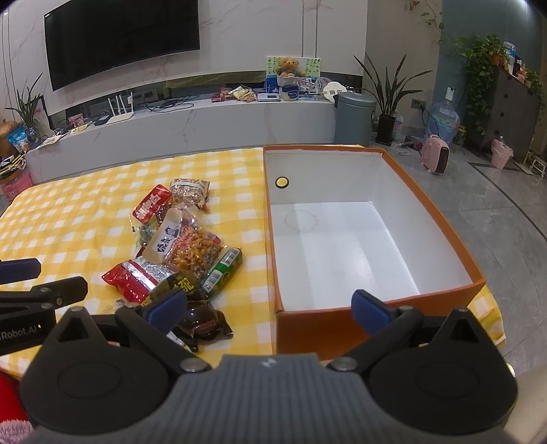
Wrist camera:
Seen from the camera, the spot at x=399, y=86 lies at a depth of 1.57m.
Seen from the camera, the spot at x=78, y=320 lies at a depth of 0.07m.
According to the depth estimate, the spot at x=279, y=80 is 1.50m from the camera.
